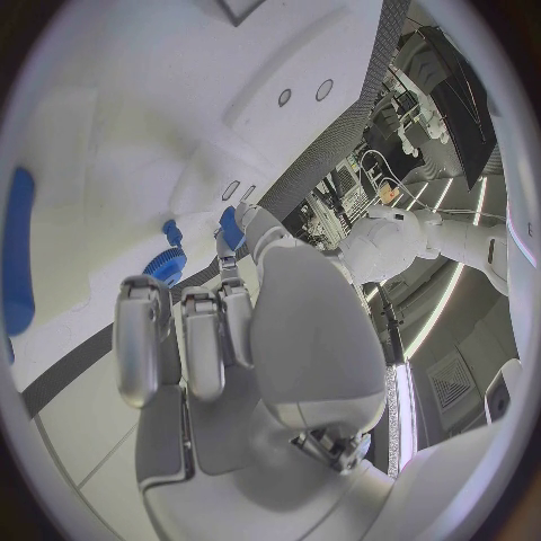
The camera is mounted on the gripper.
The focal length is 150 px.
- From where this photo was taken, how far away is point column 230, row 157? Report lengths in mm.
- Roughly 113 millimeters.
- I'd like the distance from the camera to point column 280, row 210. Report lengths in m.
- 0.454 meters.
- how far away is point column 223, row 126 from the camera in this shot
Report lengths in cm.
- Around 8.4 centimeters.
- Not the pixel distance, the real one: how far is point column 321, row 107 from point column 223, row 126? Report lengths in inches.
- 4.6 inches or so.
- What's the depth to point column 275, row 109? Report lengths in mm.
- 96 millimeters, roughly.
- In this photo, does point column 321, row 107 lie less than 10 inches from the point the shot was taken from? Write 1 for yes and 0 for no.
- 1
